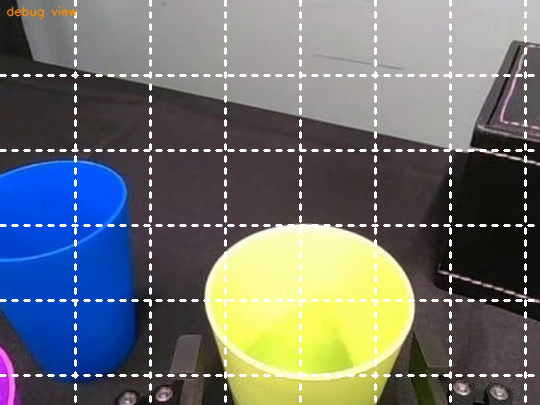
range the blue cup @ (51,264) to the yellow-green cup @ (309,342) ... 10 centimetres.
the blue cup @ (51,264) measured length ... 9 centimetres.
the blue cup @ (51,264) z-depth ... 17 centimetres.
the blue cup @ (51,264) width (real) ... 6 centimetres.
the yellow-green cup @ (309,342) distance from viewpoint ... 19 centimetres.
